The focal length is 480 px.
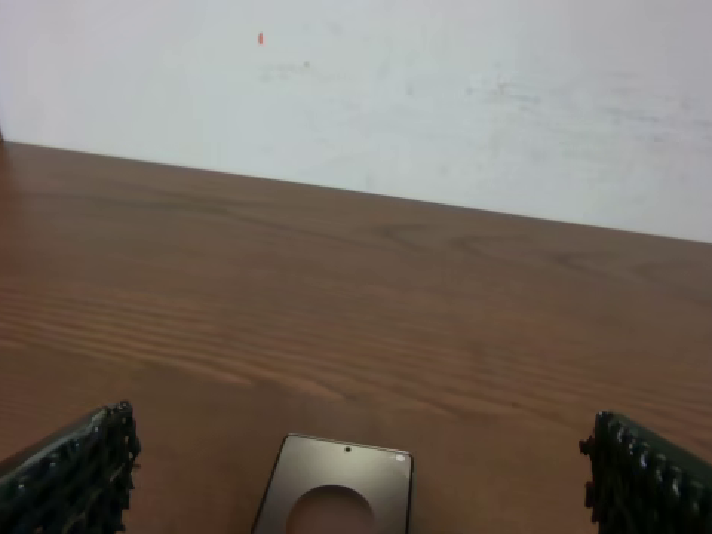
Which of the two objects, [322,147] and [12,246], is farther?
[322,147]

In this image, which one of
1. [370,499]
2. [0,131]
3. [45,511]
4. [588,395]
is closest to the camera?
[45,511]

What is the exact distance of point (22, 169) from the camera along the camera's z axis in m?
0.582

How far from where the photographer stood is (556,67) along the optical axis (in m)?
0.515

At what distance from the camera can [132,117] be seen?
0.610 meters

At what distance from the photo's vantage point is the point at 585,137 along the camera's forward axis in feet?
1.793

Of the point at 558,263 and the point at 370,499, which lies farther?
the point at 558,263

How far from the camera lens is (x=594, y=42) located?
0.499 metres

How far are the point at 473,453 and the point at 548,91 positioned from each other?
0.414 meters

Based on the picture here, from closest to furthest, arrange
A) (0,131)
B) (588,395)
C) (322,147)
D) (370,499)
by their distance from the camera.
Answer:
(370,499), (588,395), (322,147), (0,131)

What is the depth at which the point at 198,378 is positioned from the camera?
327mm

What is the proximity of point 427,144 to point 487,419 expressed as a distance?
357mm

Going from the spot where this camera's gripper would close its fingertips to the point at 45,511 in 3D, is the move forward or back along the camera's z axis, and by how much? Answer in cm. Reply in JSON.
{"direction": "back", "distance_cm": 2.5}

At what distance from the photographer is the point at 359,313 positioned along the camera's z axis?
40.5 centimetres

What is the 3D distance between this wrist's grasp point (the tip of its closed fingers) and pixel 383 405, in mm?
234

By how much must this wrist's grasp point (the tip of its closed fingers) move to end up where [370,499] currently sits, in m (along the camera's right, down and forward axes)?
(0.005, 0.088, 0.157)

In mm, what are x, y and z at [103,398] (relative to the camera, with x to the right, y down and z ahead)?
(-158, 82, 306)

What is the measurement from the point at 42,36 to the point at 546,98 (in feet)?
1.937

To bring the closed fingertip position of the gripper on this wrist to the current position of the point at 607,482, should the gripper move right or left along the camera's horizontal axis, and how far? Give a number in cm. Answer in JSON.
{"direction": "right", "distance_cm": 4.4}

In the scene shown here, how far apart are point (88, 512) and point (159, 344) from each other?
28.8 centimetres

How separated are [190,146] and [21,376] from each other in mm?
376

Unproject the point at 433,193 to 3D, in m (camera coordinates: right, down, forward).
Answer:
(0.098, -0.092, 0.603)

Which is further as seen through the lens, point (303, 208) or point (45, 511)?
point (303, 208)

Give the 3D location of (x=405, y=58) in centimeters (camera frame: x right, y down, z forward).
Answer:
(5.6, -23.1, 53.2)

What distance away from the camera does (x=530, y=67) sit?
0.519m

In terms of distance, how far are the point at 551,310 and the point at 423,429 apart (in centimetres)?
19.6

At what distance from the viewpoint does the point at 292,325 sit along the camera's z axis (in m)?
0.384
